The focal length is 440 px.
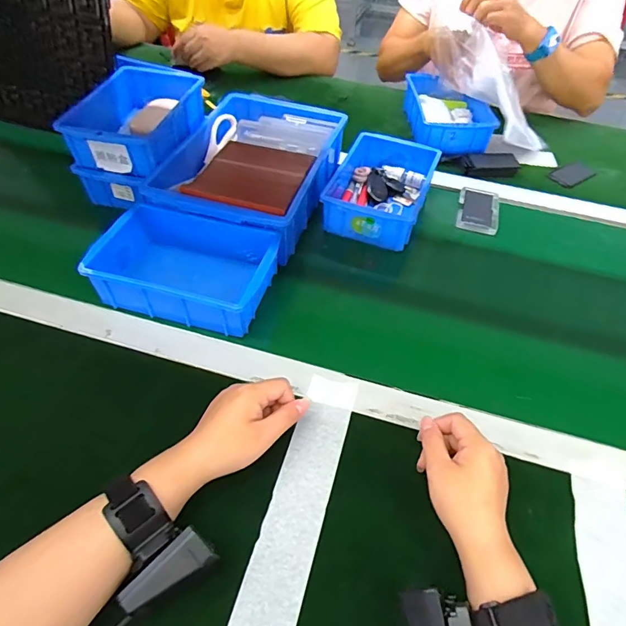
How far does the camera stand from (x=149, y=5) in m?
1.063

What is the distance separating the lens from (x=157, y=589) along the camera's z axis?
0.322 meters

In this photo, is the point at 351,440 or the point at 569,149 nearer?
the point at 351,440

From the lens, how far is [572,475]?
415 mm

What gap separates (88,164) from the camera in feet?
2.004

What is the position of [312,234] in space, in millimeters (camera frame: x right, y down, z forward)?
(0, -113, 634)

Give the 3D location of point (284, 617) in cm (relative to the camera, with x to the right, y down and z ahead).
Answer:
(-2.2, 24.1, 34.2)

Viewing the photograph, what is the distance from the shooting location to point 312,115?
2.296 feet

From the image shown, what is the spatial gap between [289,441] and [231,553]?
109mm

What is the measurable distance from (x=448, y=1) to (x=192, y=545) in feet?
3.598

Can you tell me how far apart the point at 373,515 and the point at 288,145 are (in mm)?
509

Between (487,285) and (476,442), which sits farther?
(487,285)

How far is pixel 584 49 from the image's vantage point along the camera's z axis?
82.9 cm

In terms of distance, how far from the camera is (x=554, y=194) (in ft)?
2.288

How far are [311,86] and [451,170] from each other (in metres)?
0.402

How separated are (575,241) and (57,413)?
724mm

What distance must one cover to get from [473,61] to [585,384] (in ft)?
1.822

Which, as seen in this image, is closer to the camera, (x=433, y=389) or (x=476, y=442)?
(x=476, y=442)

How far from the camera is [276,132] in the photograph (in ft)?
2.189

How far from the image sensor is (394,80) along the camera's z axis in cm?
103.2

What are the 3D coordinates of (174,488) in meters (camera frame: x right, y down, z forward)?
(-0.113, 0.144, 0.360)

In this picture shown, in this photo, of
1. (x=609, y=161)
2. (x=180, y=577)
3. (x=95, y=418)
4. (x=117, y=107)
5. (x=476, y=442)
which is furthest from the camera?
(x=609, y=161)

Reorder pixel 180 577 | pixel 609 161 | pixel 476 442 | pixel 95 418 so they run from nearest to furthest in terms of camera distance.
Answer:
pixel 180 577
pixel 476 442
pixel 95 418
pixel 609 161
